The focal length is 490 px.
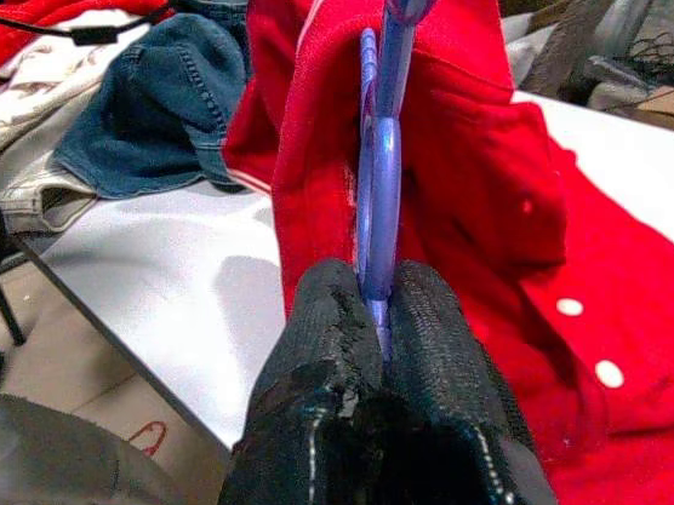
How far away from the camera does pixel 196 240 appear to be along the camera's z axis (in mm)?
394

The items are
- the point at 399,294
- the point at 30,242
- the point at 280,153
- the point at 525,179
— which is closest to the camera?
the point at 399,294

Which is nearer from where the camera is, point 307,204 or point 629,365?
point 307,204

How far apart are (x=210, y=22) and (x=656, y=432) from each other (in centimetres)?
48.7

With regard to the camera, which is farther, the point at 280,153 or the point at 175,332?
the point at 175,332

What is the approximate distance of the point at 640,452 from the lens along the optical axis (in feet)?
0.78

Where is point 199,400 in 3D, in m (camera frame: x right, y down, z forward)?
(-0.078, 0.083, 0.274)

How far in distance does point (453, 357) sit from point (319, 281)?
0.083ft

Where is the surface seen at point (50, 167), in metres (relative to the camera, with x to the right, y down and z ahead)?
(-0.257, -0.076, 0.428)

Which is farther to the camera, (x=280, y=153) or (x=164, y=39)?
(x=164, y=39)

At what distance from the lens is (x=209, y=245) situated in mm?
389

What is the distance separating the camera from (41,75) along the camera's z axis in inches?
19.59

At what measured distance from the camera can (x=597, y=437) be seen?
0.24 m

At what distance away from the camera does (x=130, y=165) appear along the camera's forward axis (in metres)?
0.45

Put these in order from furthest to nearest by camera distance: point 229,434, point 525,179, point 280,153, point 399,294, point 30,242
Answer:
1. point 30,242
2. point 229,434
3. point 525,179
4. point 280,153
5. point 399,294

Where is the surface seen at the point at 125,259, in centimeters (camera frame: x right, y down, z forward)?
(-16.3, 0.6, 37.0)

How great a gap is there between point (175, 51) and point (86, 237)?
0.18m

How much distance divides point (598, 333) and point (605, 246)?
0.13 m

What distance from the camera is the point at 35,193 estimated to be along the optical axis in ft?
1.30

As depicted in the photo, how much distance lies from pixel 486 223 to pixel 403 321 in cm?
16.9

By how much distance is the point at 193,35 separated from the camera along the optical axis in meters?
0.46

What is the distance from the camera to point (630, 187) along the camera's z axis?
51.6cm

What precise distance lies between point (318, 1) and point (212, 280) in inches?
9.64
